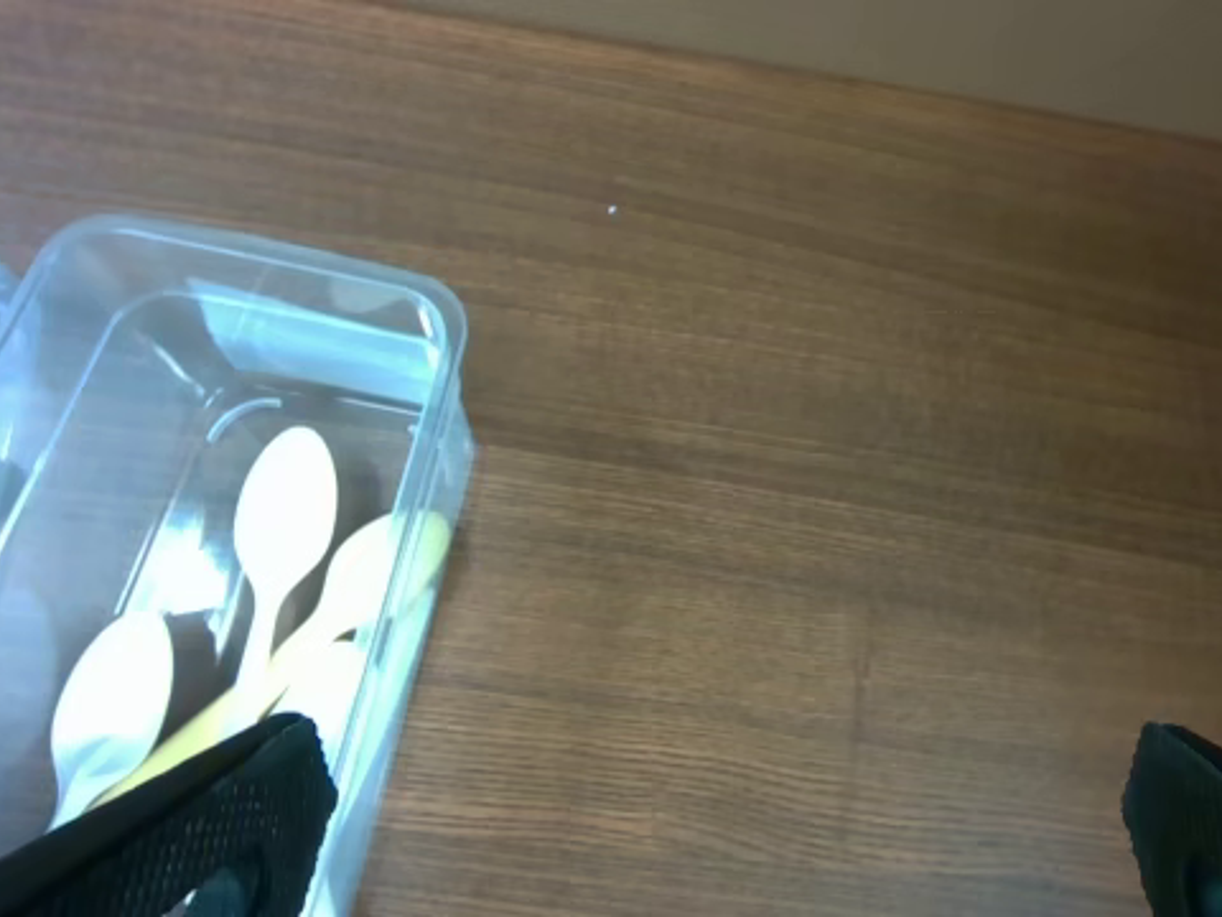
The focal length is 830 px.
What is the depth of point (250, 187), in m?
0.382
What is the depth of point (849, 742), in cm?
33.1
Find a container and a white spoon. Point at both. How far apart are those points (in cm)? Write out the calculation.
Container: at (220, 334), depth ≈ 31.1 cm
White spoon: at (118, 686), depth ≈ 28.7 cm
Offset across the image ≈ 12.9 cm
Depth offset = 31.1 − 28.7 = 2.4 cm
Straight-line distance = √(offset across the image² + depth offset²) = √(12.9² + 2.4²) = 13.1 cm
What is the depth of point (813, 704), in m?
0.335
